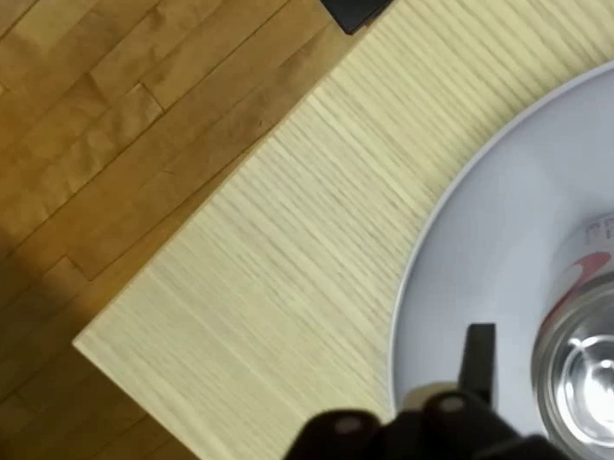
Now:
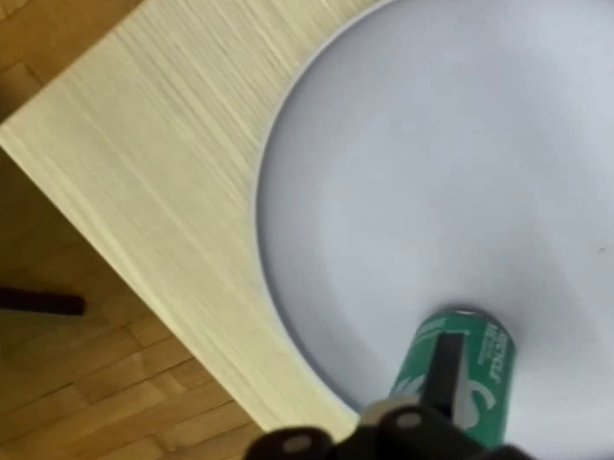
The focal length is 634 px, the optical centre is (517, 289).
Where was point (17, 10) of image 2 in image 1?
[59, 208]
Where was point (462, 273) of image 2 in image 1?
out of view
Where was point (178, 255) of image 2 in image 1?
hidden
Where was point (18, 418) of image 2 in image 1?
out of view
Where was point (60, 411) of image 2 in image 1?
out of view
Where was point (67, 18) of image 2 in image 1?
[108, 207]
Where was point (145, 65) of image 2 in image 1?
[247, 233]
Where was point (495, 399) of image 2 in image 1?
out of view
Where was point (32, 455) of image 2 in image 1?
out of view
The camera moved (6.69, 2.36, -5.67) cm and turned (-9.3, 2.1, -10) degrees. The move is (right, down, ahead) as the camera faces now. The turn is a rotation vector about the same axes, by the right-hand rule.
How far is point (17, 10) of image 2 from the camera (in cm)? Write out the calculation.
In image 1: (59, 208)
Lens distortion: small
Without the rotation = (59, 208) rotated by (9.3, -2.1, 10) degrees = (32, 9)
Disparity in x = 32 - 17 = 15 px
Pixels from centre = 32 - 517 = -485 px
Depth = (focal length * move right - pixels from centre * move ahead) / disparity = (634 * 6.69 - (-485) * (-5.67)) / 15 = (4241.46 - 2749.95) / 15 = 1491.51 / 15 = 99.4 cm
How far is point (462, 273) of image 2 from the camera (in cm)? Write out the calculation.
In image 1: out of view, so can't triangulate
Depth by eye ~ 32.6 cm
